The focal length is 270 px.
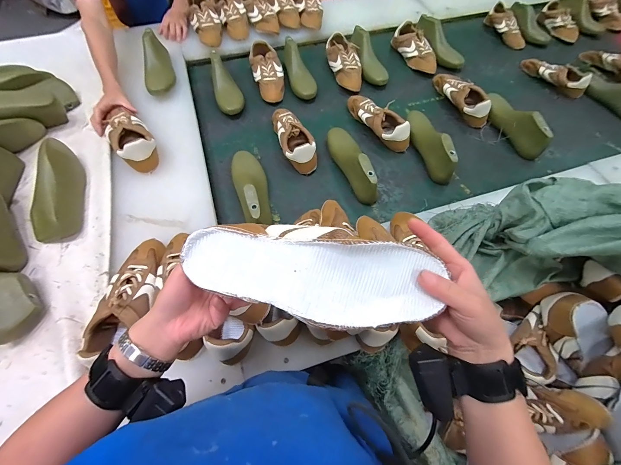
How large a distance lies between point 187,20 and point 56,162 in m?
0.770

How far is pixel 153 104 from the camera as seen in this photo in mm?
830

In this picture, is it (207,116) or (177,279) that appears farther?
(207,116)

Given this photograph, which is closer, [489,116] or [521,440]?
[521,440]

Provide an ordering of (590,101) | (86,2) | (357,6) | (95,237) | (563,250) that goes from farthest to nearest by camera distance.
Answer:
1. (357,6)
2. (590,101)
3. (86,2)
4. (95,237)
5. (563,250)

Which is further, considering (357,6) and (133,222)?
(357,6)

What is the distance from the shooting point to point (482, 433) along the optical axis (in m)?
0.263

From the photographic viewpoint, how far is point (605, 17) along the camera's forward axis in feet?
3.927

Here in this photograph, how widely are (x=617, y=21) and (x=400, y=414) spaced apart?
6.058ft

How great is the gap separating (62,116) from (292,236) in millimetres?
929

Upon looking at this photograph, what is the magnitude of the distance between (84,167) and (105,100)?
8.15 inches

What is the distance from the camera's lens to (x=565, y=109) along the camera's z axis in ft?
3.152

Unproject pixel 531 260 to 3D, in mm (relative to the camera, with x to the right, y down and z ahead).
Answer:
(492, 63, 601)

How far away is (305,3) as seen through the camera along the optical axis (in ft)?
3.452

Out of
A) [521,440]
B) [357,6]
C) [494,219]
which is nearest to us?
[521,440]

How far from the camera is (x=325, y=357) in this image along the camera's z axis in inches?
20.46

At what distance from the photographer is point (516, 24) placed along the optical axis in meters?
1.103

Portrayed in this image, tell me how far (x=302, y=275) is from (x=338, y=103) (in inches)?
32.88

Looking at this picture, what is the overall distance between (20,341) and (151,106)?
2.197 ft

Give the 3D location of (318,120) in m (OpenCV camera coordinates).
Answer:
(0.026, -0.369, 0.892)

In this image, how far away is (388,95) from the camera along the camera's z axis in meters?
0.959

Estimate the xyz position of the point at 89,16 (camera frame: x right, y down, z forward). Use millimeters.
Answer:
(-679, -663, 830)

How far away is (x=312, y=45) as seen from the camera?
3.587ft
